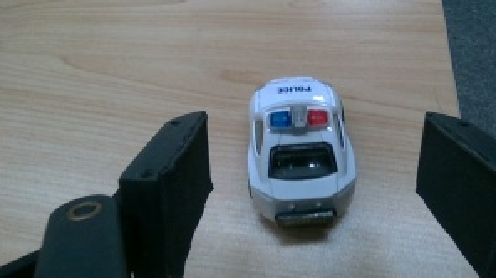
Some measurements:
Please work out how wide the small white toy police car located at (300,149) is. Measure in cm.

Around 3.9 cm

